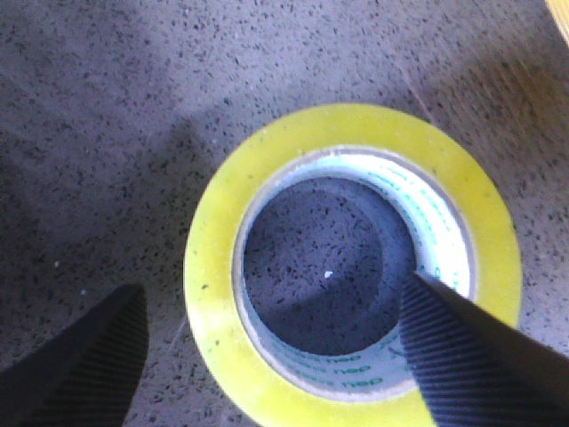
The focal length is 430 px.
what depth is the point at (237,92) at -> Its depth is about 20.3 cm.
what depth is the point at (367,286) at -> Its depth is about 19.3 cm.
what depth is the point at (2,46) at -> Its depth is about 20.1 cm.
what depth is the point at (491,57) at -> Its depth is about 20.9 cm.
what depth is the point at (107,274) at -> Its depth is about 19.1 cm.
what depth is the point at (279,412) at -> Its depth is about 13.4 cm.
